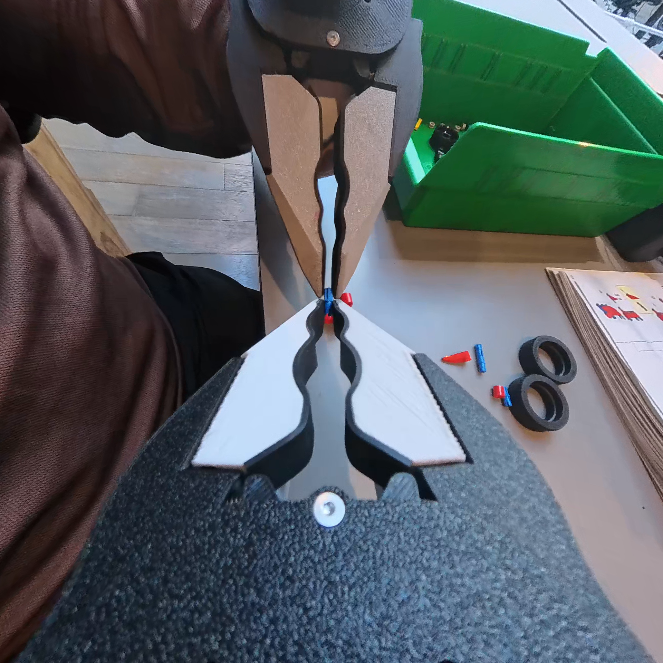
Prompt: Tell me the distance between the camera and the spot at pixel x=58, y=249.
Response: About 16.2 centimeters.

Prompt: What's the distance to the green parts bin located at x=538, y=179 from the camera position?
Response: The green parts bin located at x=538, y=179 sits about 23.4 centimeters away.

Prompt: What's the length of the vector from the green parts bin located at x=538, y=179 to the spot at pixel x=120, y=19?
Response: Just about 32.3 centimeters.

Prompt: Along the viewing direction, how far away is the spot at pixel x=120, y=19?
Response: About 18.0 centimeters.

Prompt: Work out how far the spot at pixel x=604, y=551 is from the camera's viewpoint.
Response: 18.8 centimeters from the camera.

Prompt: Depth-wise, which is further back, the spot at pixel x=277, y=568 or the spot at pixel x=9, y=396?
Response: Probably the spot at pixel x=9, y=396.

Prompt: In this picture, how far from the camera is the spot at pixel x=407, y=628?
Response: 3.9 centimeters from the camera.

Prompt: The spot at pixel x=284, y=561 closer than 7 centimeters to the lens?
Response: yes

